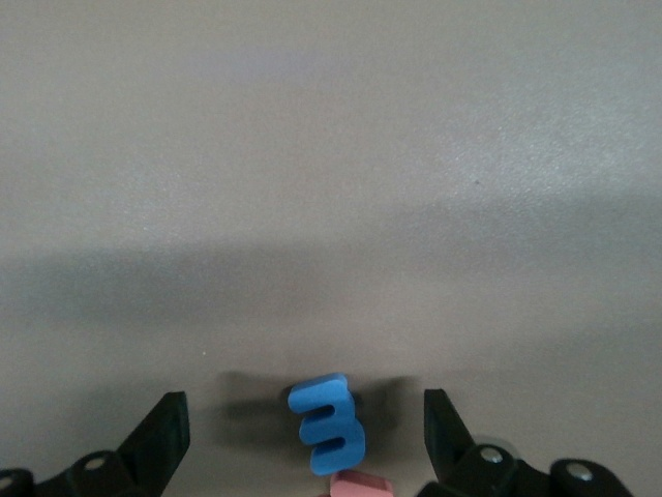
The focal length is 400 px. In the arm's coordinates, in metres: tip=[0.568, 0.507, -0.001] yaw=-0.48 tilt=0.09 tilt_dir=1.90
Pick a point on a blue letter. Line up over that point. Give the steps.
Blue letter: pixel (328, 425)
Spot straight below the gripper: (306, 396)
Gap right in the image ~ 0.008 m
Gap up in the image ~ -0.009 m
Image right, in the arm's axes = (cos(yaw), sin(yaw)) = (cos(-0.48), sin(-0.48)) = (0.887, -0.462)
Image up, in the arm's axes = (-sin(yaw), cos(yaw)) = (0.462, 0.887)
Move = gap right * image right + gap up * image up = 0.008 * (0.887, -0.462) + (-0.009) * (0.462, 0.887) = (0.003, -0.012) m
Target = tip + move = (0.568, 0.507) + (0.003, -0.012) = (0.571, 0.495) m
Length of the move = sqrt(0.003**2 + (-0.012)**2) = 0.012 m
Already lined up (within 0.02 m)? 0.012 < 0.02, so yes
